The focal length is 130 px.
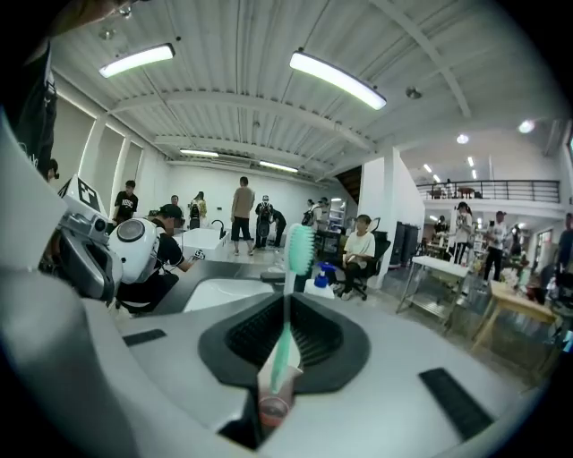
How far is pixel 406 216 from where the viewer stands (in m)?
2.440

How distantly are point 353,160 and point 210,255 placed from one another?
3.446 metres

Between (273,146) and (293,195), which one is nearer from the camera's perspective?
(273,146)

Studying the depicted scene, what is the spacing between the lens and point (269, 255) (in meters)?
3.623

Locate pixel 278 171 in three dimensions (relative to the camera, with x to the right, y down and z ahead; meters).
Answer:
(-0.273, -1.895, 4.386)

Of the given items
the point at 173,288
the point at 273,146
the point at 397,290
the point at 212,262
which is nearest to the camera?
the point at 173,288

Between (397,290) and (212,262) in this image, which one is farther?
(397,290)

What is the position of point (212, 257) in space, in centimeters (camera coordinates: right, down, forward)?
(-91.1, 37.2, 151.5)

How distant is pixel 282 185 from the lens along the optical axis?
4573 millimetres

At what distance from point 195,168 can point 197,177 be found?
1.102 feet

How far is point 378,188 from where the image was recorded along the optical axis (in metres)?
2.533

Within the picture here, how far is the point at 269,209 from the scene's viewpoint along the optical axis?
156.06 inches

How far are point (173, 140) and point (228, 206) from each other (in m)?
2.628

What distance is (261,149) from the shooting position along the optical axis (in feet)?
10.729

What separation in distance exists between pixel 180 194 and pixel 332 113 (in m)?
5.014

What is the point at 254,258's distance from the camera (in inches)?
124.30

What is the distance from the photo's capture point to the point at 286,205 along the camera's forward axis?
4697 millimetres

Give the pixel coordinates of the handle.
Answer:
[285, 345]
